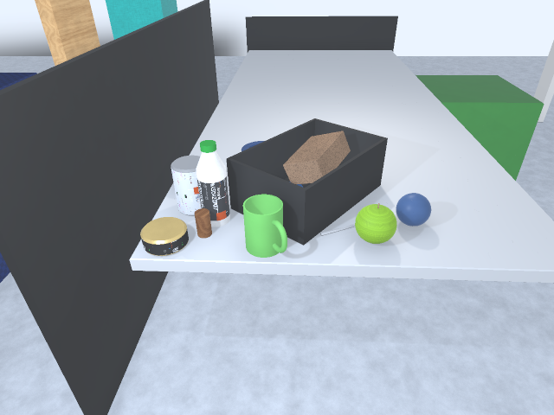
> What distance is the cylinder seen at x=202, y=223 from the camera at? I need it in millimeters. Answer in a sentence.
The cylinder seen at x=202, y=223 has a depth from the camera of 739 mm.
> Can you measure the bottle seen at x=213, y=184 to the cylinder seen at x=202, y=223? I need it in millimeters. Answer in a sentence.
Between the bottle seen at x=213, y=184 and the cylinder seen at x=202, y=223, the distance is 77 mm.
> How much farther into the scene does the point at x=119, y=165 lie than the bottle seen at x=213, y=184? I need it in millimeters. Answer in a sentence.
From the camera, the point at x=119, y=165 is more distant than the bottle seen at x=213, y=184 by 383 mm.
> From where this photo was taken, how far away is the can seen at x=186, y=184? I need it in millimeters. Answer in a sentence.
From the viewpoint of this photo, the can seen at x=186, y=184 is 778 mm away.
